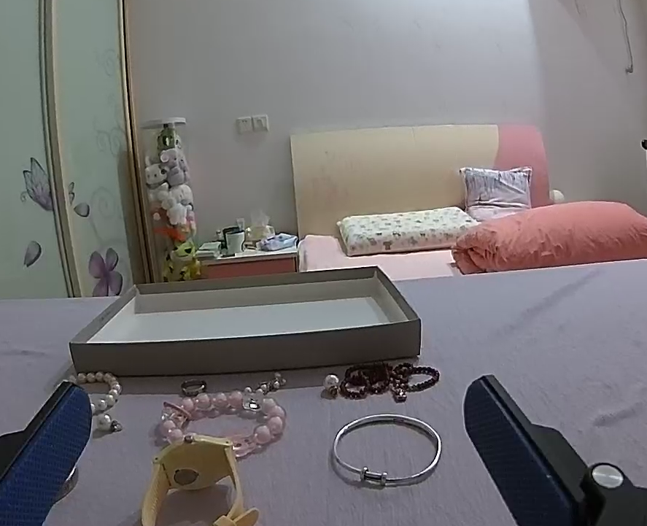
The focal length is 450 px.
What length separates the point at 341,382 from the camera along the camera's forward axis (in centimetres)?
36.0

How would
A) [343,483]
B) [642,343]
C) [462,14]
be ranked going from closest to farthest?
[343,483] < [642,343] < [462,14]

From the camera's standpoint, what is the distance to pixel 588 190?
249.5 cm

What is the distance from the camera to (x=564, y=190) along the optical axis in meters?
2.489

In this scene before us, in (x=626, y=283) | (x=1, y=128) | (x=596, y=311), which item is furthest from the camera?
(x=1, y=128)

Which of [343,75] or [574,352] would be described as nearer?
[574,352]

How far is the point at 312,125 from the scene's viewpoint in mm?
2362

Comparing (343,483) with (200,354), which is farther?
(200,354)

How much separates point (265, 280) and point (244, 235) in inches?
69.71

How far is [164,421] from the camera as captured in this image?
0.292 m

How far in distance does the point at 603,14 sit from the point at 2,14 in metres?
3.350

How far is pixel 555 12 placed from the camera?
226.6 cm

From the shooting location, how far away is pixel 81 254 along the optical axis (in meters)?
1.664

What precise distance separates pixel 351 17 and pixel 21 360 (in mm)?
2410

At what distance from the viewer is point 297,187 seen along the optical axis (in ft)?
7.760

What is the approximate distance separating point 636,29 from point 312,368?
11.223 feet

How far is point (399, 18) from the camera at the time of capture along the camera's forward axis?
225.5cm

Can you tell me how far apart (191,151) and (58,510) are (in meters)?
2.353

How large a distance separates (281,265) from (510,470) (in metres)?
2.080

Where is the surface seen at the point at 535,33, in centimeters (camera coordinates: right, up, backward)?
(134.2, 138.3, -229.4)

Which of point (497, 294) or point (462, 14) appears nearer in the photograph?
point (497, 294)

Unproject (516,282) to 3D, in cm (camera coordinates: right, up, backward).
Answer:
(26.5, -2.8, -58.0)

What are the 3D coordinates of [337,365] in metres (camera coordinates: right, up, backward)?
(0.013, -0.089, -0.389)
